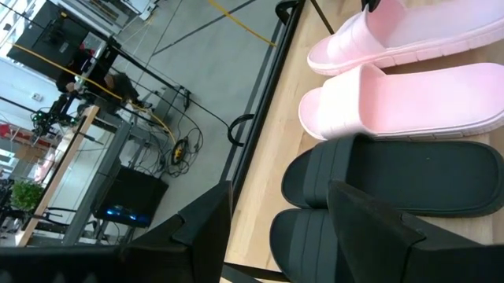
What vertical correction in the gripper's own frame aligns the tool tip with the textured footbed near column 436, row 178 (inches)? 2.5 inches down
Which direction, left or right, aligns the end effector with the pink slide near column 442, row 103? right
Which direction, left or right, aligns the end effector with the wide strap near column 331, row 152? right
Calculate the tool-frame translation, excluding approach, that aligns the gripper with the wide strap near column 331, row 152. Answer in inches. 3.3 inches right and 2.4 inches down
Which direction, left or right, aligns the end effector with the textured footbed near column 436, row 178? right
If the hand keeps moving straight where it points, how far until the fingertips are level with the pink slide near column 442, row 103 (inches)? approx. 7.1 inches
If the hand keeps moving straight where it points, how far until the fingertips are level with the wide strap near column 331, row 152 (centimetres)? approx. 19.2 centimetres
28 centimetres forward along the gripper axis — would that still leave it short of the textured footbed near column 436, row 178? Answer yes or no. no
